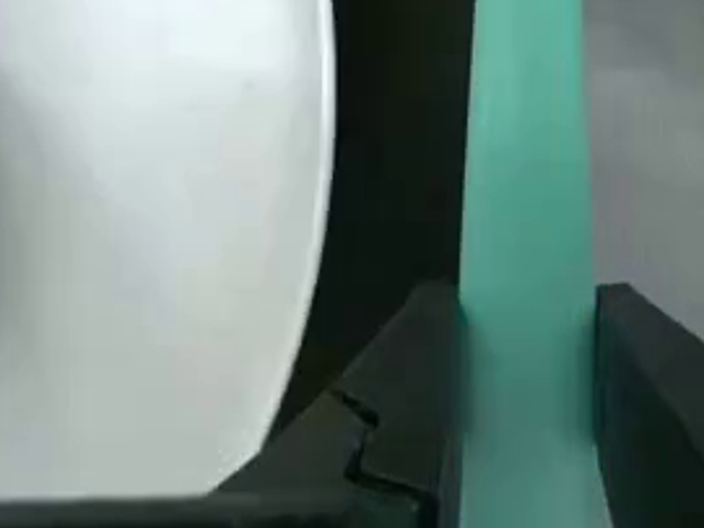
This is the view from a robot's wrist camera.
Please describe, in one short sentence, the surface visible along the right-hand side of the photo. The surface on the right is plain and grey.
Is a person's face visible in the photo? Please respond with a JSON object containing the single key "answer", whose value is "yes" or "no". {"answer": "no"}
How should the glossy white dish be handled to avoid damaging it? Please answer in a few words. Gently, without knocking its rim.
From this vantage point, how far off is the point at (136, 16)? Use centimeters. 16.6
